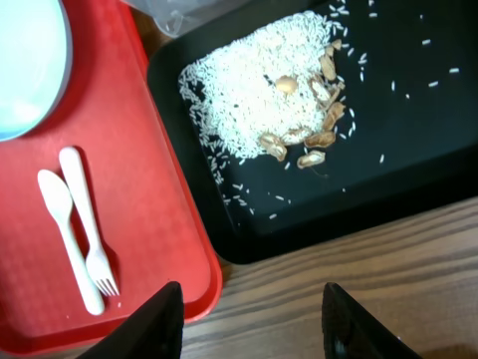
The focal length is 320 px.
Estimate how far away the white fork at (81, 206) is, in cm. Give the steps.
Real size ≈ 15.8 cm
Edges: (64, 148), (107, 295)
Size in the image = √((107 - 64)² + (295 - 148)²) = 153 px
Distance from the camera = focal length × real size / size in the image = 320 × 15.8 / 153 = 33.0 cm
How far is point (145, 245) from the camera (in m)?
0.322
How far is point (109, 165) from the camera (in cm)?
31.5
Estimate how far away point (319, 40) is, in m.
0.260
